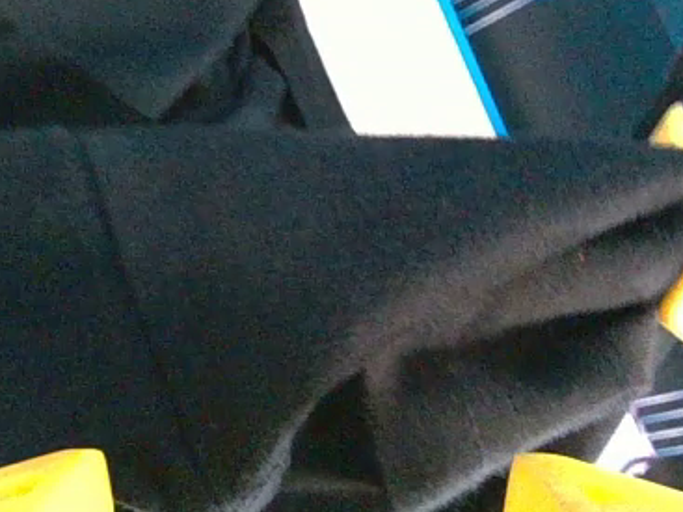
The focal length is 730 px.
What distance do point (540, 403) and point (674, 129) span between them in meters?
0.06

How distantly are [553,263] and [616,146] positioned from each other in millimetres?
21

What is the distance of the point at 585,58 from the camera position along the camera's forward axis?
0.73 metres

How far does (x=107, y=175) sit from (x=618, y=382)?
0.09 m

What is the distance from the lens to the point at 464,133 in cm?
65.4

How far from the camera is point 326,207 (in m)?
0.12

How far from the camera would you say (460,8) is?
777 millimetres

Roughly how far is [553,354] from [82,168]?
0.286ft

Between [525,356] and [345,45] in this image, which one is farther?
[345,45]

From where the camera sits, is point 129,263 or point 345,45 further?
point 345,45

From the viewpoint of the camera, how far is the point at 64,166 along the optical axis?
127 mm

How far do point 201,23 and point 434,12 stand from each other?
454mm

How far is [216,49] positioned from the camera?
292mm

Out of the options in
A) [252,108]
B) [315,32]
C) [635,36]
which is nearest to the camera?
[252,108]

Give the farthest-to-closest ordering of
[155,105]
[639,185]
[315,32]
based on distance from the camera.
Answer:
[315,32], [155,105], [639,185]

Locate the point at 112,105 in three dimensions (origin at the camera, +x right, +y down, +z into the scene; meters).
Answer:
(-0.079, -0.052, 0.242)

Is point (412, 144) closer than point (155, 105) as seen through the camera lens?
Yes

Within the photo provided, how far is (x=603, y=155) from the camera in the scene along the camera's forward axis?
11.4cm

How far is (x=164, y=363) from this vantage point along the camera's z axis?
120 mm

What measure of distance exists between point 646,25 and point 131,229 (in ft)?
2.27

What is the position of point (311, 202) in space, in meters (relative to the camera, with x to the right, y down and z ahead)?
(-0.005, -0.009, 0.116)

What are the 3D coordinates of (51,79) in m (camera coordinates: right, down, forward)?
(-0.095, -0.058, 0.230)

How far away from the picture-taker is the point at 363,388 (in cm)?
11.5
